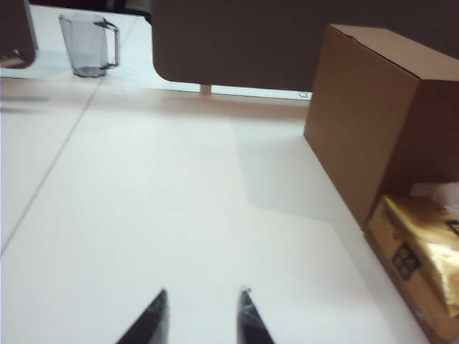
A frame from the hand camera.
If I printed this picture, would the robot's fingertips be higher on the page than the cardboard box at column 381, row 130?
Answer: no
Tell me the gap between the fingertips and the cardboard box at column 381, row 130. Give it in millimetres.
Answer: 293 millimeters
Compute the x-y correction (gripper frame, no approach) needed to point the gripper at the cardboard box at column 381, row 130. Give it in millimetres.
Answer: right: 154 millimeters, then down: 43 millimeters
